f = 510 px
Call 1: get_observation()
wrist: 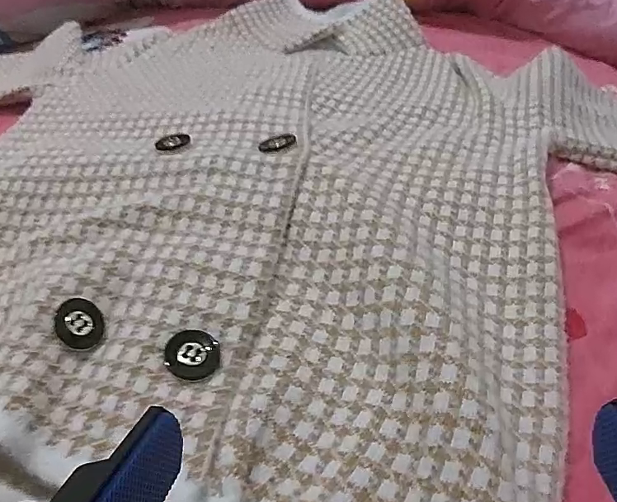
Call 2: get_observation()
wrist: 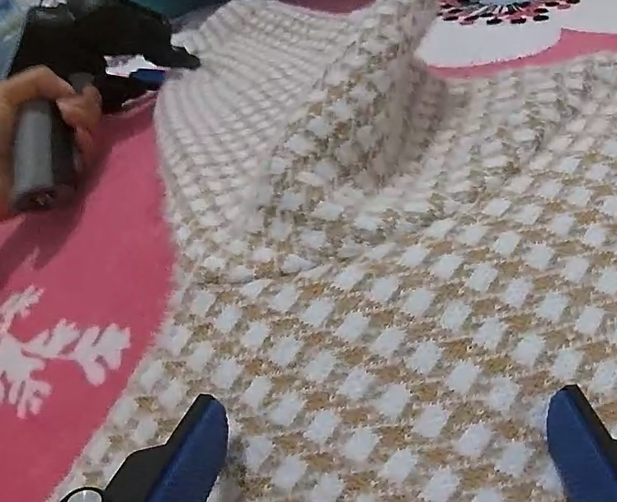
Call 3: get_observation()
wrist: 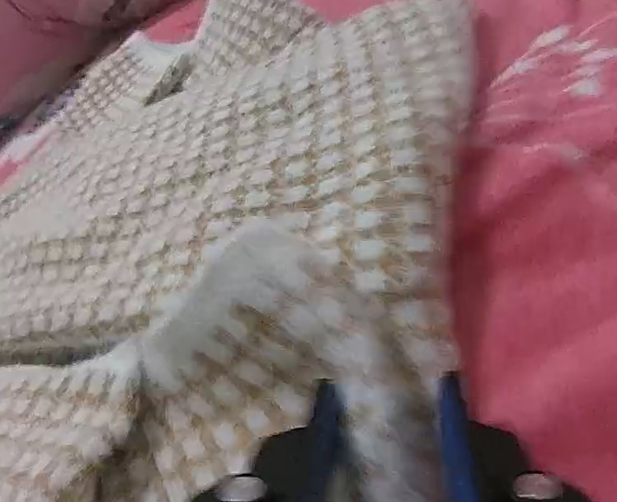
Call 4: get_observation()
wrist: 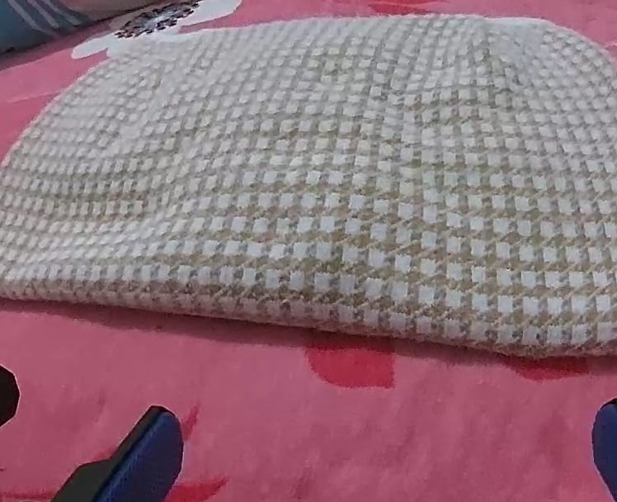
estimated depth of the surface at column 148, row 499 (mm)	95
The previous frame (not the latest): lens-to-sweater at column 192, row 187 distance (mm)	204
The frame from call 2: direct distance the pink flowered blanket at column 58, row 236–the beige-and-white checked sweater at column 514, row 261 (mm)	258
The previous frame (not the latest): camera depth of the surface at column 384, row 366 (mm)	121
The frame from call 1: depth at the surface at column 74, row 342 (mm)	231
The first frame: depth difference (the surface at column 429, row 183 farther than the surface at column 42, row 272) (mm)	74
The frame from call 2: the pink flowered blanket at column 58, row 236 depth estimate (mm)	283
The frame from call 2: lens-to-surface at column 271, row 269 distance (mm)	162
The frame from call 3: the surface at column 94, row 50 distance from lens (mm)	708
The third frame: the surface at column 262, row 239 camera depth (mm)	141
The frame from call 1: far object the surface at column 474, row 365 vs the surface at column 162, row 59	surface at column 162, row 59
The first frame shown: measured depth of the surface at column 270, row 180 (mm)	322
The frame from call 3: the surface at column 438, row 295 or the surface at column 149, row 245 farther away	surface at column 149, row 245
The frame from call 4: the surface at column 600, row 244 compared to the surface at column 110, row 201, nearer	surface at column 600, row 244
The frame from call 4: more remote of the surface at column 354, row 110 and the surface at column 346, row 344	surface at column 354, row 110
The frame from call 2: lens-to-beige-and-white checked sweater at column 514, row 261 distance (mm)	131
